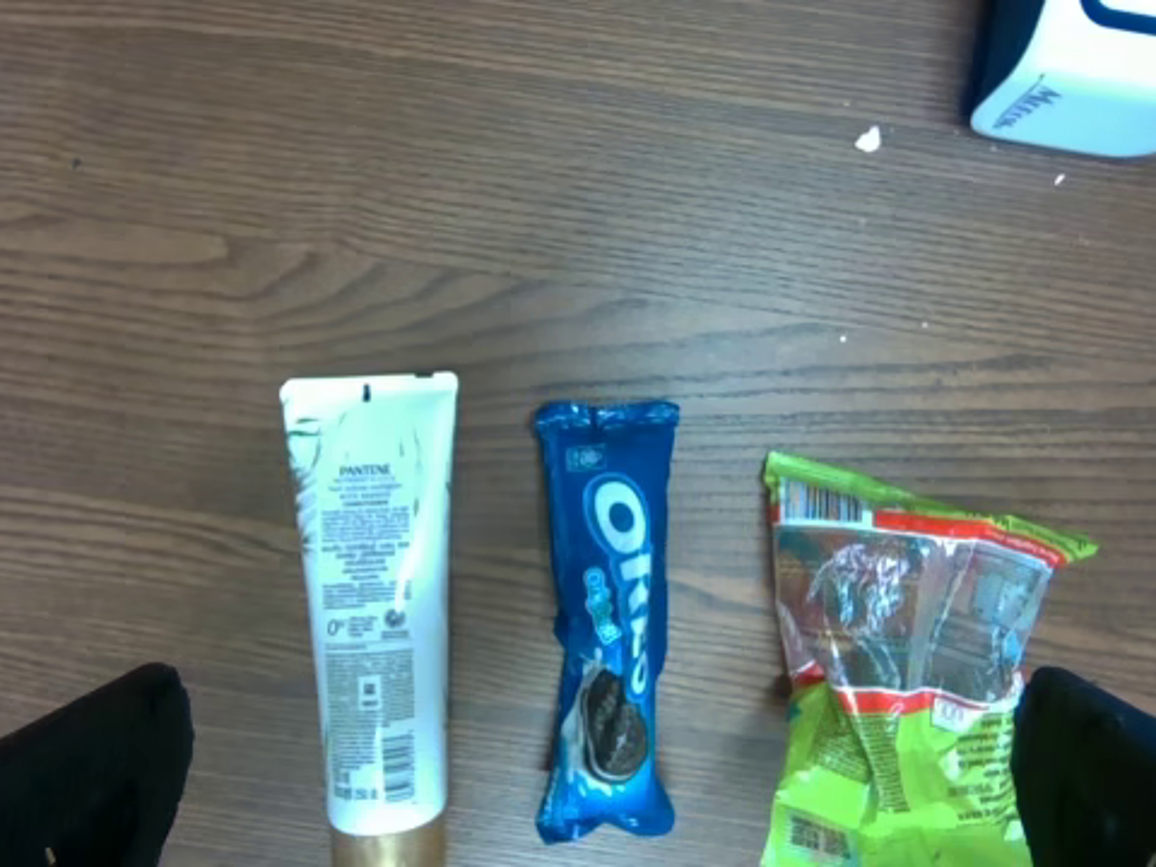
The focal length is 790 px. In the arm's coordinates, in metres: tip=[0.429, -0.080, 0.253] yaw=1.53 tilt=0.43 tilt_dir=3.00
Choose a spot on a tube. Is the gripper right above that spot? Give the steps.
Tube: at (372, 422)
Going straight down, the gripper lands at: (560, 499)
Error right in the image ≈ -0.082 m
Error up in the image ≈ 0.031 m
Image right, in the arm's axes = (cos(yaw), sin(yaw)) = (cos(1.53), sin(1.53)) = (0.041, 0.999)
Image up, in the arm's axes = (-sin(yaw), cos(yaw)) = (-0.999, 0.041)
Move = error right × image right + error up × image up = -0.082 × (0.041, 0.999) + 0.031 × (-0.999, 0.041) = (-0.034, -0.081) m
Target = tip + move = (0.429, -0.080) + (-0.034, -0.081) = (0.395, -0.161) m
Distance to move = √((-0.034)² + (-0.081)²) = 0.088 m
Lined up (within 0.02 m)? 0.088 ≥ 0.02, so no
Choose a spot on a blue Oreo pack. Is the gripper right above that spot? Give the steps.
Blue Oreo pack: at (605, 444)
Going straight down, the gripper lands at: (560, 499)
Error right in the image ≈ 0.018 m
Error up in the image ≈ 0.023 m
Image right, in the arm's axes = (cos(yaw), sin(yaw)) = (cos(1.53), sin(1.53)) = (0.041, 0.999)
Image up, in the arm's axes = (-sin(yaw), cos(yaw)) = (-0.999, 0.041)
Move = error right × image right + error up × image up = 0.018 × (0.041, 0.999) + 0.023 × (-0.999, 0.041) = (-0.022, 0.019) m
Target = tip + move = (0.429, -0.080) + (-0.022, 0.019) = (0.407, -0.061) m
Distance to move = √((-0.022)² + 0.019²) = 0.029 m
Lined up (within 0.02 m)? 0.029 ≥ 0.02, so no
